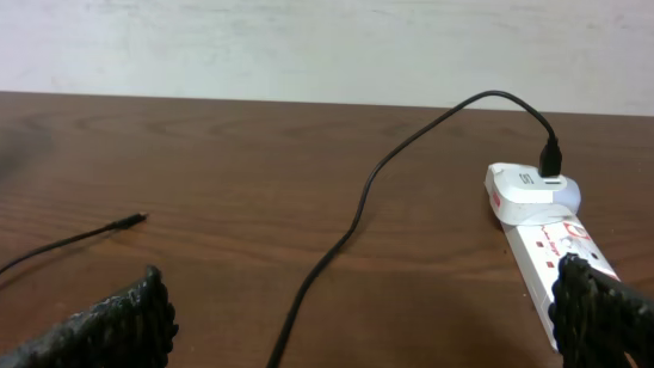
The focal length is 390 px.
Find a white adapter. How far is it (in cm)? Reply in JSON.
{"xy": [532, 201], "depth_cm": 32.2}
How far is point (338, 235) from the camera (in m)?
0.36
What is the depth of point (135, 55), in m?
0.60
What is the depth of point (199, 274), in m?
0.32
